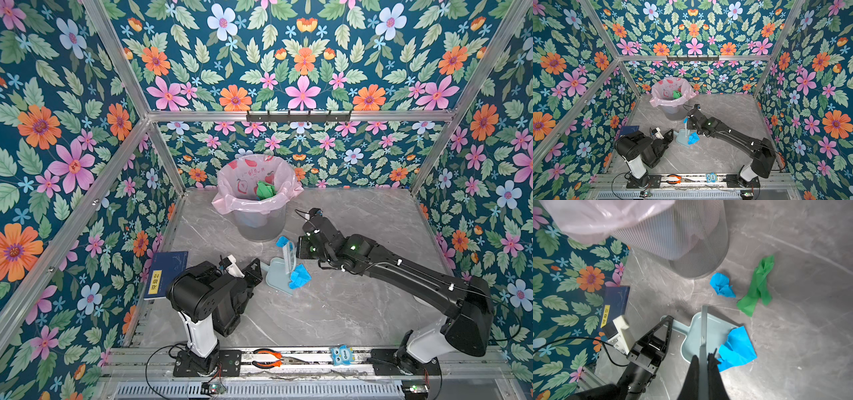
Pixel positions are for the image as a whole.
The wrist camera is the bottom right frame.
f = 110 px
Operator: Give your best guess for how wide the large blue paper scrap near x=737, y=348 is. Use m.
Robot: 0.077 m
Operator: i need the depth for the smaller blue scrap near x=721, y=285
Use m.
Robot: 0.307 m
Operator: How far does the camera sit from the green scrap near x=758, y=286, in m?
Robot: 0.249 m
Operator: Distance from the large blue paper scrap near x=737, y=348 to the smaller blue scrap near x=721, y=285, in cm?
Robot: 15.1 cm
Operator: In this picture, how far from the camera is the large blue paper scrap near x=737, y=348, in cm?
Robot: 26.0 cm
